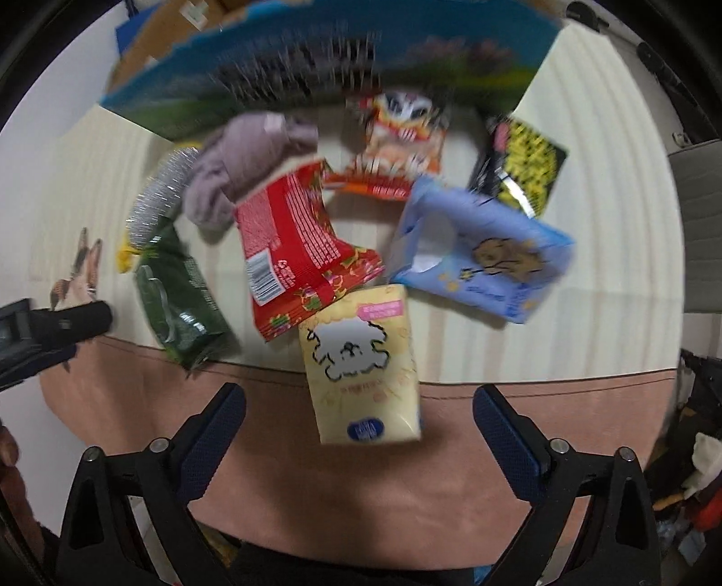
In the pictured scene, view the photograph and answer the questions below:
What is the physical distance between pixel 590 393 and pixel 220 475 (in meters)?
0.349

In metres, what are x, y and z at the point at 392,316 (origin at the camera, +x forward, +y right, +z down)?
(0.148, 0.016, 0.012)

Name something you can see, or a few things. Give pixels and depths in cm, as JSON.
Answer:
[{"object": "cream tissue pack", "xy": [365, 366], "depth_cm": 14.8}, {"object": "green packet", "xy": [180, 302], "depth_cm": 16.8}]

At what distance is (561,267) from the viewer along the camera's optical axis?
0.414ft

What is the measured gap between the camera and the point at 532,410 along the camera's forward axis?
173 millimetres

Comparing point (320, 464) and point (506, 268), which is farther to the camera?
point (320, 464)

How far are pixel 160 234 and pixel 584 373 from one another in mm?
358

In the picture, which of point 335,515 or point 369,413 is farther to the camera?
point 335,515

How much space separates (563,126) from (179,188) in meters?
0.336

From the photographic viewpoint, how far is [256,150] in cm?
17.4

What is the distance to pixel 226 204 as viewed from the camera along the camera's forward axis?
7.22 inches

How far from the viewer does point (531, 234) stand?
12.6cm

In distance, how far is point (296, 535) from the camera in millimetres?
196

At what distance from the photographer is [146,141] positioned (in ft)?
0.712

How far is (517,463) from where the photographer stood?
0.069 meters

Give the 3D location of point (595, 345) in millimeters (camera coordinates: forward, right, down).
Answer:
(165, 192, 40)

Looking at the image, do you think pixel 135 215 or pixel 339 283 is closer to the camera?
pixel 339 283
